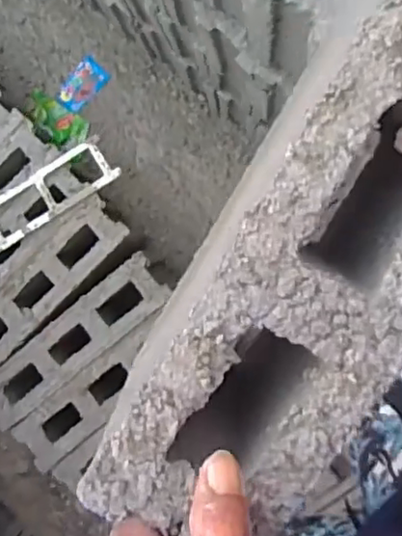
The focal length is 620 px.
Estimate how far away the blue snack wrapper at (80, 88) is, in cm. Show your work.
Edge pixels: (61, 105), (100, 65)
Real size: about 12.5 cm
Size in the image = sqrt((100 - 61)^2 + (105 - 65)^2) = 56 px
Depth = focal length * real size / size in the image = 620 * 12.5 / 56 = 138.4 cm
